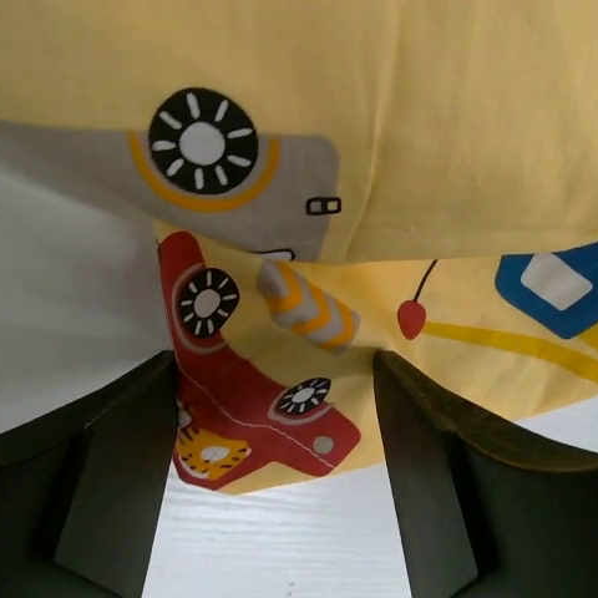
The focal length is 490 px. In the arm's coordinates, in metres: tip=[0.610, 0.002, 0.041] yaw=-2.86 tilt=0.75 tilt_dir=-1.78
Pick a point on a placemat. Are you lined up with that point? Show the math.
Placemat: pixel (267, 411)
Where the gripper would land, going straight down: (275, 359)
Offset right in the picture ≈ -0.006 m
Offset up in the picture ≈ -0.013 m
Picture right, in the arm's axes = (cos(yaw), sin(yaw)) = (cos(-2.86), sin(-2.86)) = (-0.961, -0.278)
Picture up, in the arm's axes = (-sin(yaw), cos(yaw)) = (0.278, -0.961)
Move = offset right · picture right + offset up · picture up = -0.006 · (-0.961, -0.278) + (-0.013) · (0.278, -0.961) = (0.002, 0.014) m
Goal = tip + move = (0.610, 0.002) + (0.002, 0.014) = (0.612, 0.016) m
Length of the move = √(0.002² + 0.014²) = 0.014 m
Lined up (within 0.02 m)? 0.014 < 0.02, so yes
